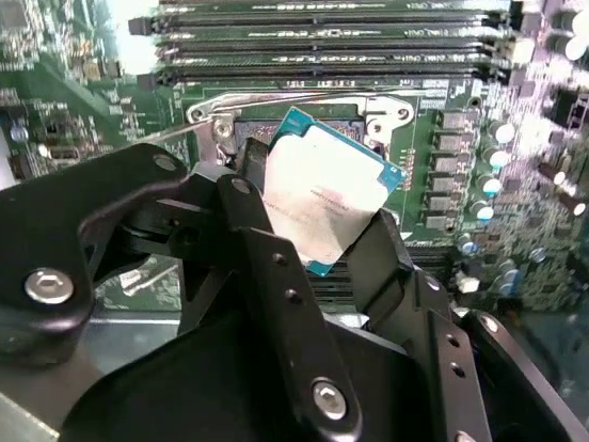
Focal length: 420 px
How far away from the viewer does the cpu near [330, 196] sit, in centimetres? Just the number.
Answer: 15.1
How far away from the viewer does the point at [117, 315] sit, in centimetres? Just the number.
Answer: 25.3
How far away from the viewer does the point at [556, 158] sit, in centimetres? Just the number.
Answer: 20.5
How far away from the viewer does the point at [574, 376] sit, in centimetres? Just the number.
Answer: 20.8
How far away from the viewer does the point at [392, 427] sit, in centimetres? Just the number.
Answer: 7.4
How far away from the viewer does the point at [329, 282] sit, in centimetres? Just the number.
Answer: 23.9
